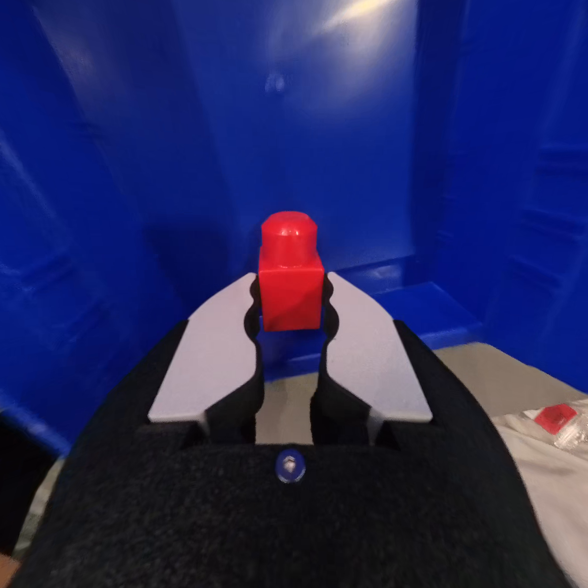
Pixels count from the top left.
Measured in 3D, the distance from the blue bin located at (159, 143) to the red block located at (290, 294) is 10.4 centimetres.
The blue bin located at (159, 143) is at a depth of 12.8 centimetres.
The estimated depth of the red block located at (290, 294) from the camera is 12.1 centimetres.
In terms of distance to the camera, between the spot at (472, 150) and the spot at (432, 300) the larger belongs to the spot at (432, 300).
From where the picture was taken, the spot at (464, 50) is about 11.6 centimetres away.
